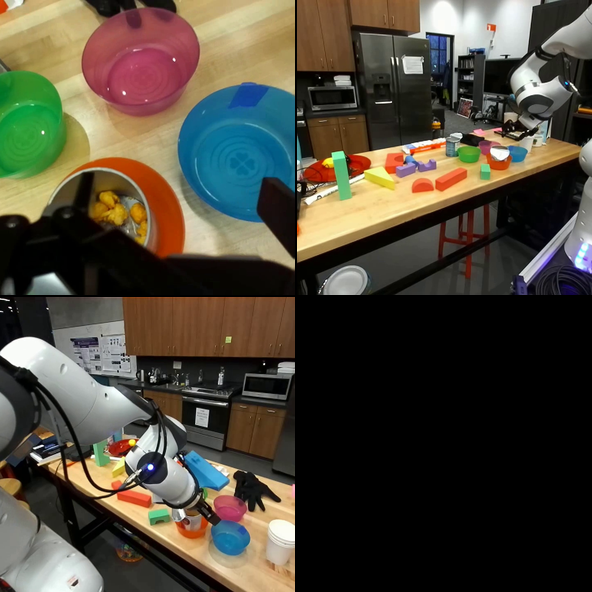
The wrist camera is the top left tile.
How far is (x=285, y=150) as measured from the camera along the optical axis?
295 millimetres

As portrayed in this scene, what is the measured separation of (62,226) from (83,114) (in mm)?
252

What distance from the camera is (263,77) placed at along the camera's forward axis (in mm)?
342

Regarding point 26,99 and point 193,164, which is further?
point 26,99

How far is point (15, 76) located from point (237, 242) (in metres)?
0.28

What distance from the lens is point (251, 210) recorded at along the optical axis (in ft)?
0.91

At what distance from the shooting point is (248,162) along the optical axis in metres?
0.29

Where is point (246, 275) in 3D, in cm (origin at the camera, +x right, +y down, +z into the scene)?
(2.8, 3.7, 8.9)

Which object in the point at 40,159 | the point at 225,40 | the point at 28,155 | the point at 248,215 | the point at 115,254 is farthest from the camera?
the point at 225,40

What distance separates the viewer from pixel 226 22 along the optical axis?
1.230ft

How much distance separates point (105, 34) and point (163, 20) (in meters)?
0.07

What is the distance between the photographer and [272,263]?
0.313ft

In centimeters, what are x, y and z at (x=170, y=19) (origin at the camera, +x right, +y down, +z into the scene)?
(2.4, -13.8, 32.7)

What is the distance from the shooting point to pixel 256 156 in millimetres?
296

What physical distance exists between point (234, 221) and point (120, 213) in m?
0.11

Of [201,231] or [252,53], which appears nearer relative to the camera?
[201,231]

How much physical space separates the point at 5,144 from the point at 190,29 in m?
0.24

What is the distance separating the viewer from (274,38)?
1.176 ft

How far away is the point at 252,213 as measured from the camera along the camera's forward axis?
271 mm

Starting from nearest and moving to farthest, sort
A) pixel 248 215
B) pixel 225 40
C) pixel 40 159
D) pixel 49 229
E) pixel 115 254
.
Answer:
pixel 115 254 < pixel 49 229 < pixel 248 215 < pixel 40 159 < pixel 225 40

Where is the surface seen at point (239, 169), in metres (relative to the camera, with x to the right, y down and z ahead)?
(0.086, 0.021, 0.293)

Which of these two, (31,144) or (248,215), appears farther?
(31,144)
